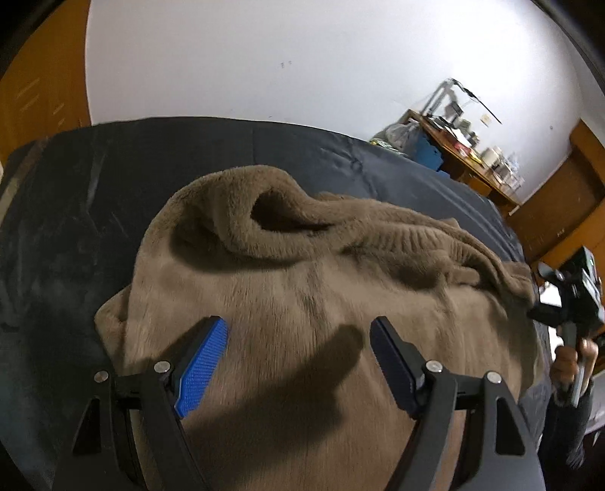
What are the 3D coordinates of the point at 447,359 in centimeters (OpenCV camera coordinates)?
(9.6, 6.6, 11.9)

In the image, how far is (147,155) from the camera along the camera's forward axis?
0.702 feet

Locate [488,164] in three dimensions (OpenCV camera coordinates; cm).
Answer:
(197.5, -96.9, 169.5)

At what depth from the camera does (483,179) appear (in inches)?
52.97

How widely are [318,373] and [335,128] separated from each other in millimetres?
1728

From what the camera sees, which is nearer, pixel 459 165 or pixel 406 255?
pixel 406 255

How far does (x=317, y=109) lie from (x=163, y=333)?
1.636 meters

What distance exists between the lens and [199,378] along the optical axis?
2.94 inches

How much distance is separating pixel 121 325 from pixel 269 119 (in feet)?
5.210

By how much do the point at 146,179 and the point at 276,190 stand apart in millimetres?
169

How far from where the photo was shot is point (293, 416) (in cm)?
9.4

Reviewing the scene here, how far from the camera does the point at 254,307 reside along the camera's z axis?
12.5 centimetres

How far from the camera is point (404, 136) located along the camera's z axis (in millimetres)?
1423

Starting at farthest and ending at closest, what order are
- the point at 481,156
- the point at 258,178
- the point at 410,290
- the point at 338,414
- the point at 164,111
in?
1. the point at 481,156
2. the point at 164,111
3. the point at 410,290
4. the point at 258,178
5. the point at 338,414

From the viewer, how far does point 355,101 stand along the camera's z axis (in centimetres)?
131.9

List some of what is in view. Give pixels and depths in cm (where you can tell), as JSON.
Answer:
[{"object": "dark bedsheet", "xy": [75, 196]}, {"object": "cluttered wooden desk", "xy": [461, 151], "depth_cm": 125.3}, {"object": "brown fleece garment", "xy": [310, 272], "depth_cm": 14.5}]

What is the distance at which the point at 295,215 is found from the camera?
14.1 cm

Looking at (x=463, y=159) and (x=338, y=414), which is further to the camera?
(x=463, y=159)
